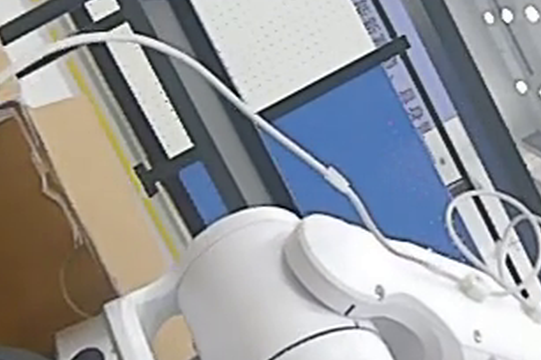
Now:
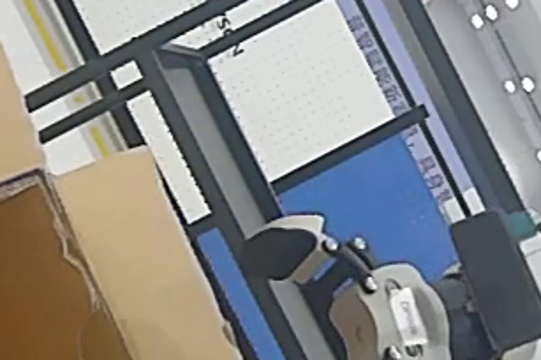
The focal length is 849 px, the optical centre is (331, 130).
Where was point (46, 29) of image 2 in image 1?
out of view
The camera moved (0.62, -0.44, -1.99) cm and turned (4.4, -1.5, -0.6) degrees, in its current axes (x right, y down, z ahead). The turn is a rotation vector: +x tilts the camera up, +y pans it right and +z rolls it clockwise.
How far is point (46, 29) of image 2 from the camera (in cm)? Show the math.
Match in image 1: out of view, so can't triangulate
Depth ≈ 318.2 cm
